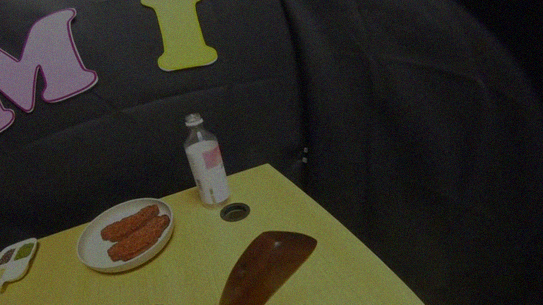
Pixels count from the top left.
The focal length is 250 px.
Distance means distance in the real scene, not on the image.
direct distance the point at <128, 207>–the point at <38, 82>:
43.3 cm
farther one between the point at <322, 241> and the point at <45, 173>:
the point at <45, 173>
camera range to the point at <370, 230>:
73.5 cm
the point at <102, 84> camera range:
45.7 cm
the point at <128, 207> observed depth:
42.5 cm
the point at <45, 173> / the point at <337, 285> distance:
67.5 cm
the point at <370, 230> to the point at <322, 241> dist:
51.7 cm
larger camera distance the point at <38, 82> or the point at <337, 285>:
the point at <38, 82>
